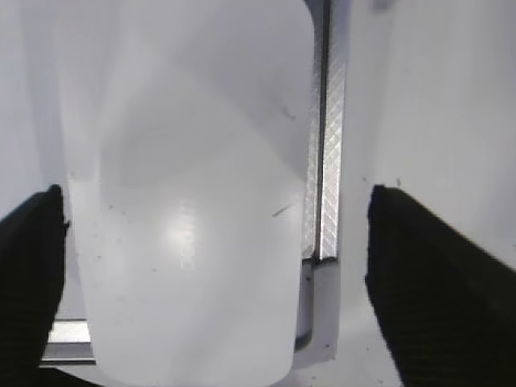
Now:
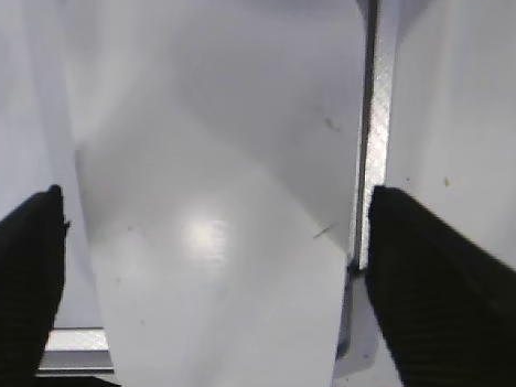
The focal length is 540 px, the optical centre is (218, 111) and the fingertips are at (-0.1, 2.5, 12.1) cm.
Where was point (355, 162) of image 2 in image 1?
[308, 152]
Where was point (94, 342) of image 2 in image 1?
[74, 334]
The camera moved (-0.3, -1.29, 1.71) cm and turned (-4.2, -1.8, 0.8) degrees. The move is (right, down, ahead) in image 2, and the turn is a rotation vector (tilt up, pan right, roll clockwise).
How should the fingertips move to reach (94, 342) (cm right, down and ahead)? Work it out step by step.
In image 1: (74, 334)
Lens distortion: small
With the camera's turn undone = (74, 334) rotated by (4.2, 1.8, -0.8) degrees = (98, 289)
Disparity in y = 289 - 342 = -53 px
Pixels from centre = 289 - 111 = 178 px
Depth = (focal length * move down - pixels from centre * move ahead) / disparity = (540 * (-1.29) - 178 * 1.71) / (-53) = (-696.6 - 304.38) / (-53) = -1000.98 / (-53) = 18.9 cm
Right of the camera = (x - centre x) * depth / focal length = (94 - 218) * 18.9 / 540 = -4.3 cm
Down from the camera = (y - centre y) * depth / focal length = (342 - 111) * 18.9 / 540 = 8.1 cm
Offset = (right, down, depth) - fingertips = (-4.3, 8.1, 18.9) - (-0.1, 2.5, 12.1) = (-4.2, 5.6, 6.8) cm
Is that point where the fingertips would close? no
